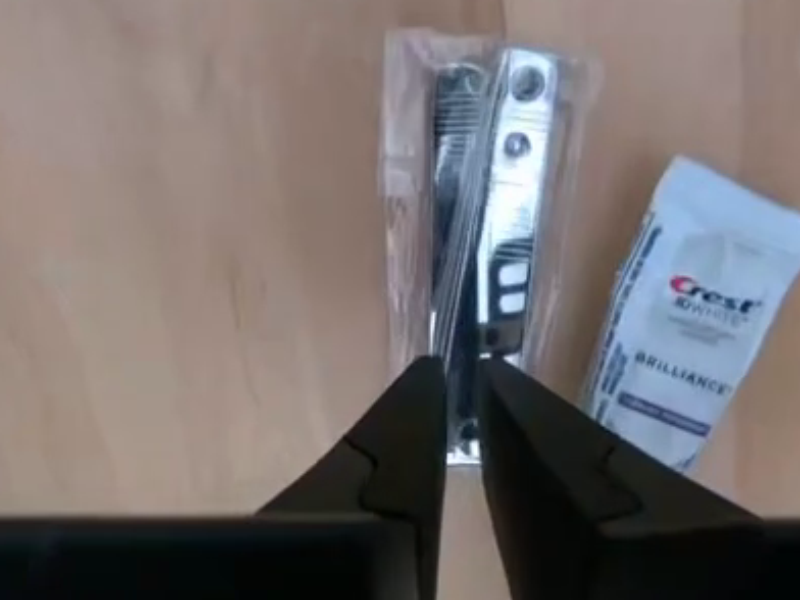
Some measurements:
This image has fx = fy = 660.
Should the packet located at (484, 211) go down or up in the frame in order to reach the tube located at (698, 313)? Down.
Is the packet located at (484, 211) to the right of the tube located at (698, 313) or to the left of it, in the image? Left.
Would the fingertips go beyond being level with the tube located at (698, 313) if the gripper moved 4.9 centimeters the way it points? Yes.
